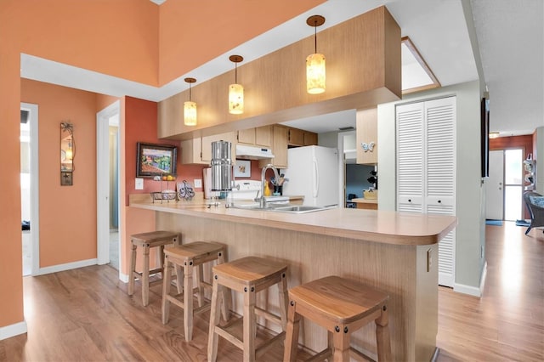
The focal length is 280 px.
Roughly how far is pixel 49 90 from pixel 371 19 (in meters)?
3.89

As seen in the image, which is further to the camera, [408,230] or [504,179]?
[504,179]

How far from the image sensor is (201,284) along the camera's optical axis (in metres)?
2.28

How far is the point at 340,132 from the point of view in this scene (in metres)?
5.46

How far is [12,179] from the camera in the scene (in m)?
2.13

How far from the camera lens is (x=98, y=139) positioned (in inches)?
154

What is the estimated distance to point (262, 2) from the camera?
6.36 feet

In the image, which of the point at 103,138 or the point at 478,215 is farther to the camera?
the point at 103,138

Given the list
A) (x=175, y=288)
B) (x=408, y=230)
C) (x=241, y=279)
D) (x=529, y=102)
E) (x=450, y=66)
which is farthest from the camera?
(x=529, y=102)

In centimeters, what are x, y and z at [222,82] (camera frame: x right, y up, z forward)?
(-47, 93, 265)

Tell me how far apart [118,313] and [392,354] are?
7.11ft

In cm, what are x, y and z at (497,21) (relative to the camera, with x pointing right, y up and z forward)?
(183, 130, 229)

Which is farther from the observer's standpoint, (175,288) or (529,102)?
(529,102)

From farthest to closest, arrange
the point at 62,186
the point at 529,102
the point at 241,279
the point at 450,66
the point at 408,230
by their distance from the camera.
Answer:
the point at 529,102, the point at 62,186, the point at 450,66, the point at 241,279, the point at 408,230

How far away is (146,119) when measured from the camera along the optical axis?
11.2 feet

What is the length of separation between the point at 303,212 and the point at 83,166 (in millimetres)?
3323

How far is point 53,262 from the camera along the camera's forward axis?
3.53m

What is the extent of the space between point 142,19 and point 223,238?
2317mm

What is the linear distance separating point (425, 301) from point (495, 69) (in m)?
3.03

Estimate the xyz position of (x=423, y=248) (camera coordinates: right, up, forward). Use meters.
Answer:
(0.79, -0.35, 1.46)

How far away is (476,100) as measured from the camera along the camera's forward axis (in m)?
2.70

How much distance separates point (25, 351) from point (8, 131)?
156 cm

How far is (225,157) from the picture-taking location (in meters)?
2.45
